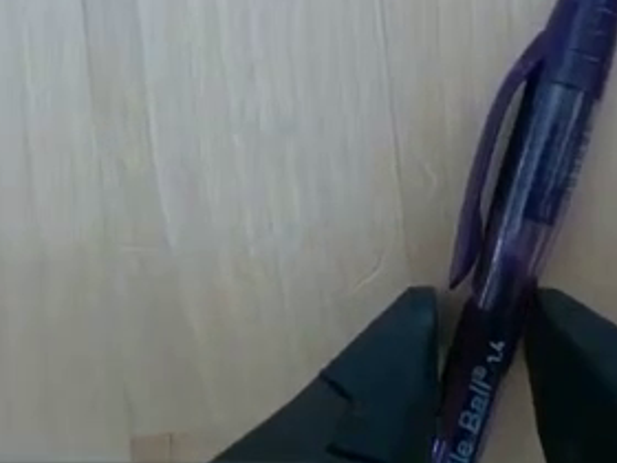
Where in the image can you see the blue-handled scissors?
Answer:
Blue-handled scissors not found
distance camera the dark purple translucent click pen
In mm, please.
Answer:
96 mm
